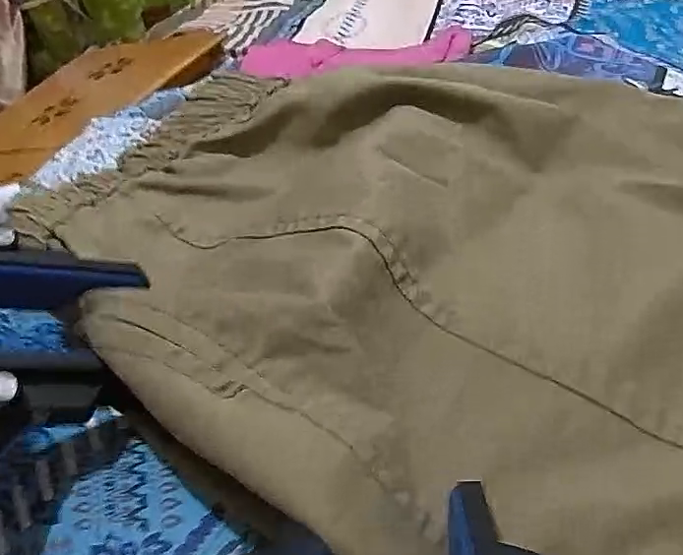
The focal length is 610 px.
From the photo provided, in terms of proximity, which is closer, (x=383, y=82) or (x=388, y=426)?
(x=388, y=426)

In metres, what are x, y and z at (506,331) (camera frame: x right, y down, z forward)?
(0.047, 0.015, 0.167)

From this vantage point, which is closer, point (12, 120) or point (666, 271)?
point (666, 271)

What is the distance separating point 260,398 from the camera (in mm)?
136

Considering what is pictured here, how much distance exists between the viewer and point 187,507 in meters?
0.137

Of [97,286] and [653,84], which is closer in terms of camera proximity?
[97,286]

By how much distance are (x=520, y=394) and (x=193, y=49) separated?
84.9 cm

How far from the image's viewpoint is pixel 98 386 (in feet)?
0.484

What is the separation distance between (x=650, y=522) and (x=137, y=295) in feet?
0.495

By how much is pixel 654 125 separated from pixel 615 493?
0.204 metres

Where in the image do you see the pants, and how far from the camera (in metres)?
(530, 334), 0.166 metres

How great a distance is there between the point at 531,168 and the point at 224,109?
0.148m

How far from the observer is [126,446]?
0.152 m

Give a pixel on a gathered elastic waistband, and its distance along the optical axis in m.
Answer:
(166, 137), 0.273 m

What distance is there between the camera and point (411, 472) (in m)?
0.132

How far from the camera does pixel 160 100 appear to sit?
0.581 m

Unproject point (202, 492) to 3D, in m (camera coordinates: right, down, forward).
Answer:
(-0.035, 0.052, 0.140)

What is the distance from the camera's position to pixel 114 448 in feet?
0.499

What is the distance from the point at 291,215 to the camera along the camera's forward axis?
202mm
